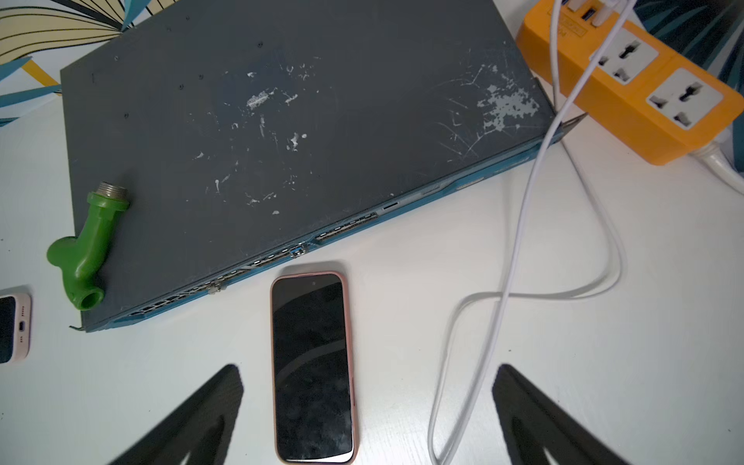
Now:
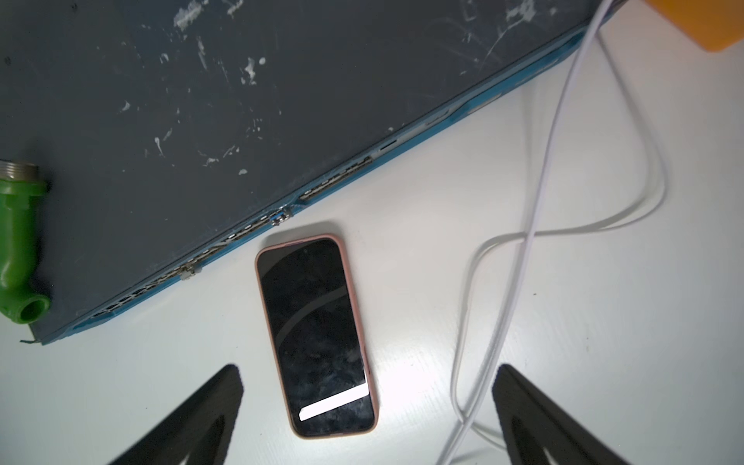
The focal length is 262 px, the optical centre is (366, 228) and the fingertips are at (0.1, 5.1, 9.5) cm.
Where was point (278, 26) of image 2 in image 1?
[319, 114]
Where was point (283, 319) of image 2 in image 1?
[286, 342]
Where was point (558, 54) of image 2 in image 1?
[527, 154]
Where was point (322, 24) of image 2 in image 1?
[350, 116]
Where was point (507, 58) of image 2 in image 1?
[483, 154]
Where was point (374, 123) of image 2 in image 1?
[380, 188]
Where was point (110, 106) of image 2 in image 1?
[188, 153]
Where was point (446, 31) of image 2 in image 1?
[439, 131]
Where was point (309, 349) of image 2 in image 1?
[304, 373]
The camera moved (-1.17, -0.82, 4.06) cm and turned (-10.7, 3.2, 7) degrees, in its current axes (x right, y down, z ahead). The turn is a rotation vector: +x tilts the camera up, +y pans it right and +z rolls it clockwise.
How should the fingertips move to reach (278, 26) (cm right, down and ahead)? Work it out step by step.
Match in image 1: (319, 114)
Lens distortion: small
Corrected for the turn = (319, 114) rotated by (10.7, -3.2, -7) degrees = (279, 56)
Shift in y = 56 - 26 = 30 px
Pixels from centre = 56 - 228 = -172 px
Depth = (focal length * move down - pixels from centre * move ahead) / shift = (262 * (-0.82) - (-172) * 4.06) / 30 = (-214.84 - (-698.32)) / 30 = 483.48 / 30 = 16.1 cm
Right of the camera ≈ -5.4 cm
Down from the camera ≈ -11.6 cm
Offset = (right, down, depth) - fingertips = (-5.4, -11.6, 16.1) - (0.1, 5.1, 9.5) = (-5.5, -16.7, 6.6) cm
Is that point where the fingertips would close? no
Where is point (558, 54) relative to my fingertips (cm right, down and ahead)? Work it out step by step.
Match in image 1: (527, 154)
Lens distortion: small
Corrected for the turn = (527, 154) rotated by (10.7, -3.2, -7) degrees = (506, 81)
Shift in x = 506 - 558 = -52 px
Pixels from centre = 506 - 366 = 140 px
Depth = (focal length * move right - pixels from centre * move ahead) / shift = (262 * (-1.17) - 140 * 4.06) / (-52) = (-306.54 - 568.4) / (-52) = -874.94 / (-52) = 16.8 cm
Right of the camera ≈ 12.4 cm
Down from the camera ≈ -10.5 cm
Offset = (right, down, depth) - fingertips = (12.4, -10.5, 16.8) - (0.1, 5.1, 9.5) = (12.3, -15.6, 7.3) cm
Is that point where the fingertips would close? no
